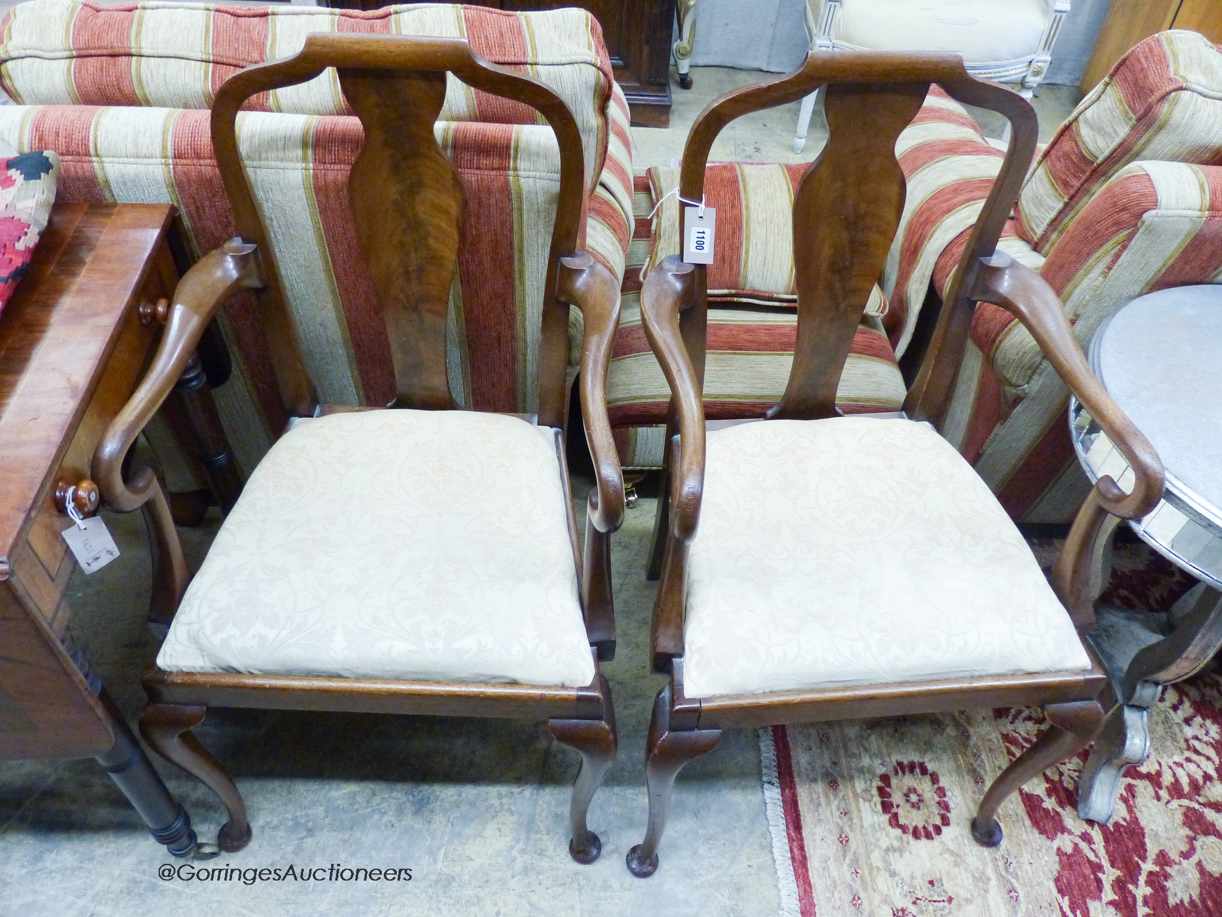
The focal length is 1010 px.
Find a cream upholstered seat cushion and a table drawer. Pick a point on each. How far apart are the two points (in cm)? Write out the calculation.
Cream upholstered seat cushion: pixel (392, 556), depth ≈ 119.2 cm
Table drawer: pixel (76, 461), depth ≈ 108.8 cm
Gap across the image ≈ 33.9 cm
Depth gap = 119.2 − 108.8 = 10.4 cm
Total distance = √(gap across the image² + depth gap²) = √(33.9² + 10.4²) = 35.5 cm
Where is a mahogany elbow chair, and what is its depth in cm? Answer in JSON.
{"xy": [398, 487], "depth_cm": 126.2}
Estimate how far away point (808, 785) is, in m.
1.51
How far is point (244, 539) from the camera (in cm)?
120.6
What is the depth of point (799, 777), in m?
1.51
